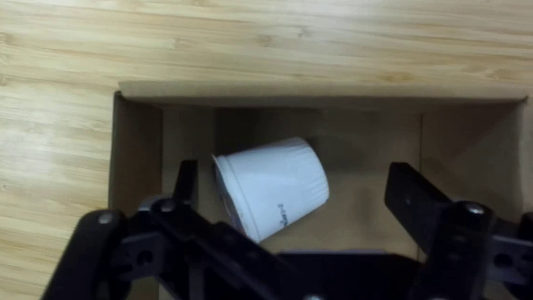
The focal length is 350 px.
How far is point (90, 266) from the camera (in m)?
0.087
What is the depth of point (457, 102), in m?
0.130
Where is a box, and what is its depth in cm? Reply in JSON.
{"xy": [449, 130], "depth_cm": 16.5}
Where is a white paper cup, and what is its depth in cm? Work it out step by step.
Position in the image: (273, 184)
Opposite edges: (262, 146), (284, 226)
Span in the image = √((284 - 262)² + (226 - 146)²) = 83 px
Physical span ≈ 3.9 cm
Depth = focal length × physical span / span in the image = 350 × 3.9 / 83 = 16.4 cm
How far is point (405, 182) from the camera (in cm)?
14.3
